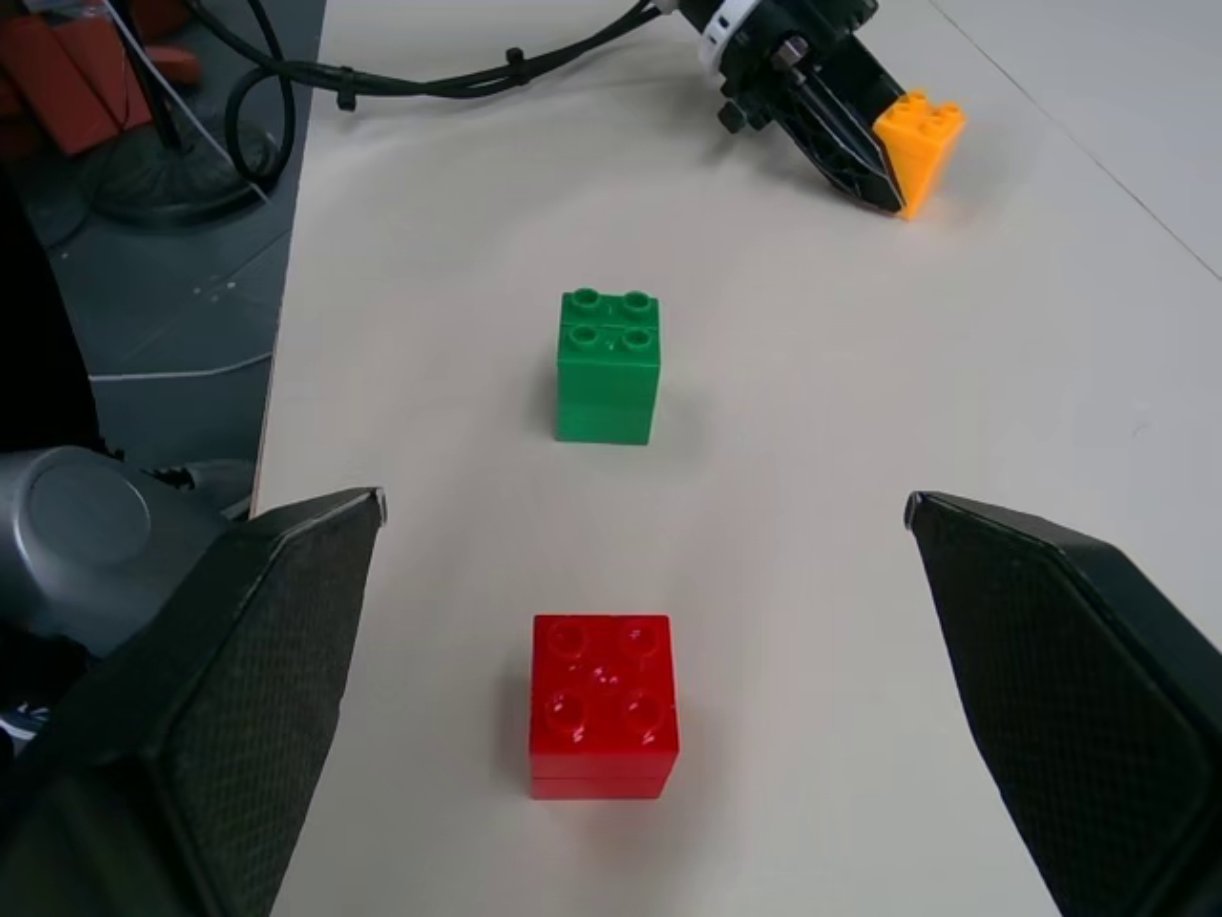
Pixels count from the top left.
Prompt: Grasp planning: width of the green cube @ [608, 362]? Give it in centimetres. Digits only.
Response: 3.0

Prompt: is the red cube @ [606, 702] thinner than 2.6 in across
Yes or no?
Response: Yes.

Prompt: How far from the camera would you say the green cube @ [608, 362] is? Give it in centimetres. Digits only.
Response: 21.8

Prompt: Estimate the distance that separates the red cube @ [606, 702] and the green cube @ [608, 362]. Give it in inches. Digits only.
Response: 4.0

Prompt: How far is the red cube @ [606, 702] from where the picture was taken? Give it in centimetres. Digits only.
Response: 15.3

